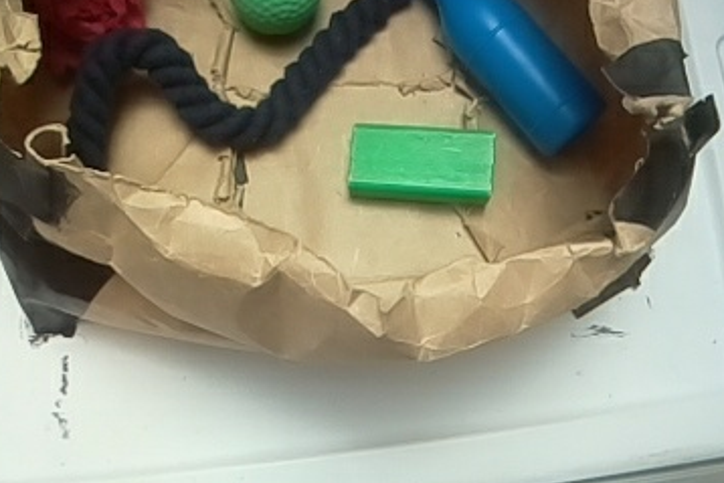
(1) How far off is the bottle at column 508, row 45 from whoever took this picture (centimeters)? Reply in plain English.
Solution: Looking through the camera, the bottle at column 508, row 45 is about 27.2 centimeters away.
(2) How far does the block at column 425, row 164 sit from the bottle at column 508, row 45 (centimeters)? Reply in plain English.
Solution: Going straight from the bottle at column 508, row 45 to the block at column 425, row 164 covers 5.9 centimeters.
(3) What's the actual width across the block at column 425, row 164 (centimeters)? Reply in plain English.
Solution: In reality, the block at column 425, row 164 is 3.2 centimeters wide.
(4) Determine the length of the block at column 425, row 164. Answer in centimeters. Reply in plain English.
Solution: The longest visible dimension of the block at column 425, row 164 is 6.1 centimeters.
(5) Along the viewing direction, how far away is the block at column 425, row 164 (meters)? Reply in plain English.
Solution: Relative to the camera, the block at column 425, row 164 sits at a depth of 0.281 meters.
